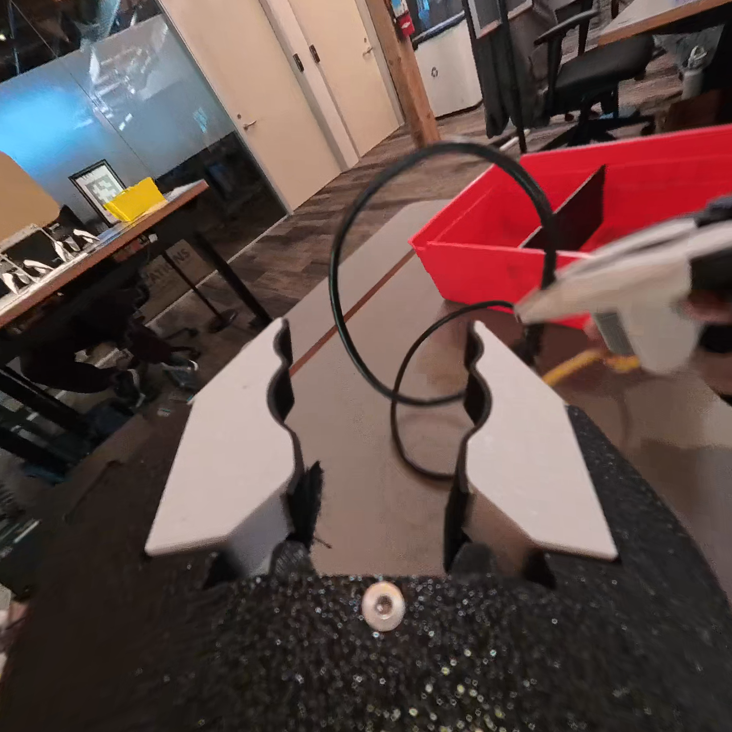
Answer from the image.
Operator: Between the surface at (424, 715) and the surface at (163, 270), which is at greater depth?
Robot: the surface at (163, 270)
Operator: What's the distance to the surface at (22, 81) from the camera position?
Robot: 8.7 feet
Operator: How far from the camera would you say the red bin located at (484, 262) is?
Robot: 1.3 feet
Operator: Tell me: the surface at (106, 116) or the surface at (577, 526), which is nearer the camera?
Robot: the surface at (577, 526)
